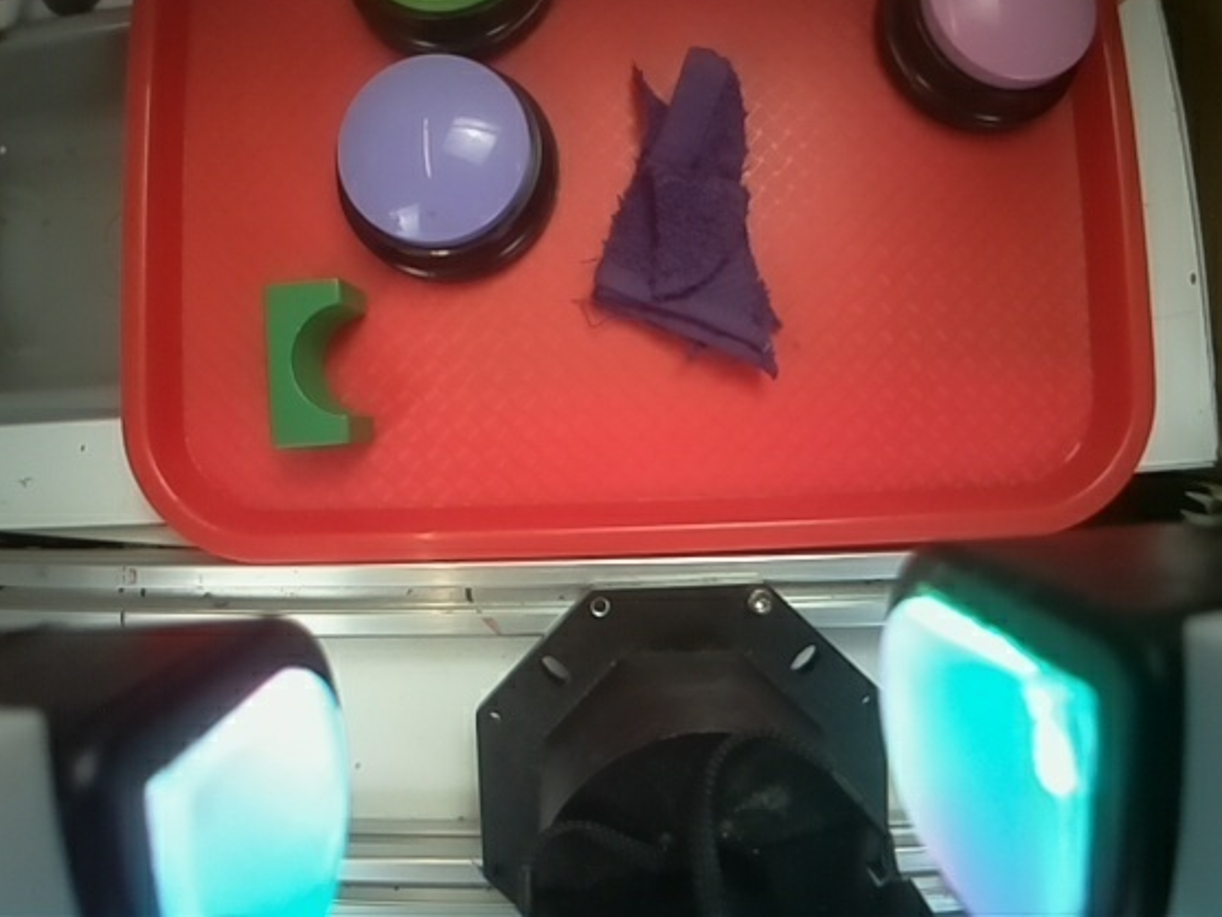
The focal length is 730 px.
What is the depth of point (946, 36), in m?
0.265
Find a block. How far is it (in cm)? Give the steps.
Location: (314, 363)
Endpoints: (312, 282), (321, 447)
Size in the image = √((321 - 312)² + (447 - 282)²) = 165 px
True size ≈ 5.8 cm
Distance from the camera = focal length · true size / size in the image = 730 · 5.8 / 165 = 25.7 cm
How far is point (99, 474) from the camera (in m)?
0.281
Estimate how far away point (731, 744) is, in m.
0.193
